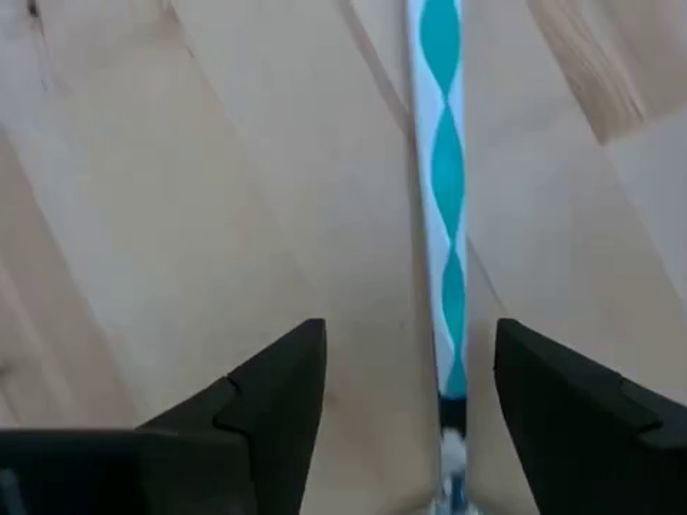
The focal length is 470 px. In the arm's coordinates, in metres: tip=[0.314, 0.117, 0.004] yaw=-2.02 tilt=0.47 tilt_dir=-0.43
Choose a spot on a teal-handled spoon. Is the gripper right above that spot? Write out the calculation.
Teal-handled spoon: at (444, 188)
Spot straight below the gripper: (413, 334)
Gap right in the image ≈ 0.007 m
Gap up in the image ≈ 0.036 m
Image right, in the arm's axes = (cos(yaw), sin(yaw)) = (cos(-2.02), sin(-2.02)) = (-0.434, -0.901)
Image up, in the arm's axes = (-sin(yaw), cos(yaw)) = (0.901, -0.434)
Move = gap right * image right + gap up * image up = 0.007 * (-0.434, -0.901) + 0.036 * (0.901, -0.434) = (0.029, -0.022) m
New position = tip + move = (0.314, 0.117) + (0.029, -0.022) = (0.343, 0.095) m
Distance to move = sqrt(0.029^2 + (-0.022)^2) = 0.036 m
Lined up (within 0.02 m)? 0.036 >= 0.02, so no
